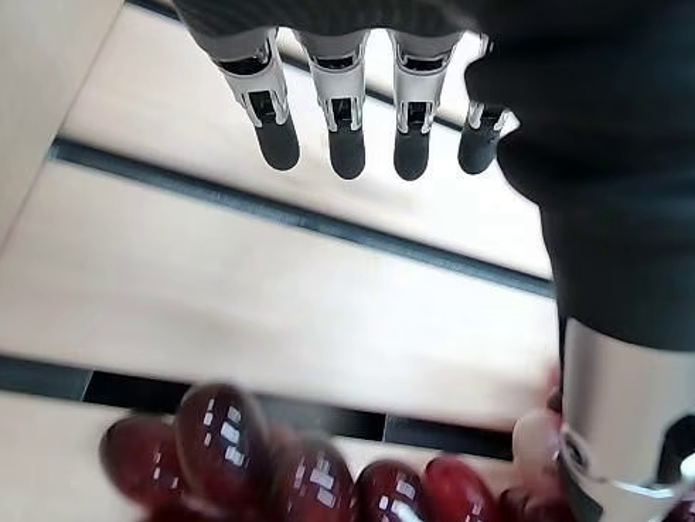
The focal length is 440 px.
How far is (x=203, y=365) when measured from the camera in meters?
0.18

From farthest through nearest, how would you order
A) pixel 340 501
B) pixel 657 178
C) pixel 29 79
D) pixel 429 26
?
pixel 29 79 → pixel 340 501 → pixel 429 26 → pixel 657 178

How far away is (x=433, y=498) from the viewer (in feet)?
0.44

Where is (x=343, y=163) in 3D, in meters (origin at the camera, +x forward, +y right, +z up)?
(0.177, -0.001, 0.037)

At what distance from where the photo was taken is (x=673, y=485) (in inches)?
2.92

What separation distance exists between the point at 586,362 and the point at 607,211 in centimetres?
3.0

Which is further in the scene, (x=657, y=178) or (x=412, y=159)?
(x=412, y=159)

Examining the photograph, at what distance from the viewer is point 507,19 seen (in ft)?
0.18

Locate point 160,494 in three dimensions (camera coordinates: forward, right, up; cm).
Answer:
(13.4, -5.6, -7.0)

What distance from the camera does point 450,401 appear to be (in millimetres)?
199

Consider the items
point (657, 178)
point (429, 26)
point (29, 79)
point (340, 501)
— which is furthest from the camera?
point (29, 79)

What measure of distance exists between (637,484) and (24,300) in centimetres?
19.6

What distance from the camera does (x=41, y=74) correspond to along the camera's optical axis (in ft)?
0.60

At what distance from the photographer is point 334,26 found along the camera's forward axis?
3.29 inches

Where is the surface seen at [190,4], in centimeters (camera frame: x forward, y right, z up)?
(8.4, -2.6, 4.3)

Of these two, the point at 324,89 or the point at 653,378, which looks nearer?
the point at 653,378

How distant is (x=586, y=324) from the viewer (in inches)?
2.64

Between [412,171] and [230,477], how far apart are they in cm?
13.0

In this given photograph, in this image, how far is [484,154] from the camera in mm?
175

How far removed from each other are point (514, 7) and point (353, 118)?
11.4 cm

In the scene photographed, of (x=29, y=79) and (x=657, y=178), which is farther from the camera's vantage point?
(x=29, y=79)

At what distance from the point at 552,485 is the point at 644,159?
0.424 feet

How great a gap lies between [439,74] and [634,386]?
117 millimetres
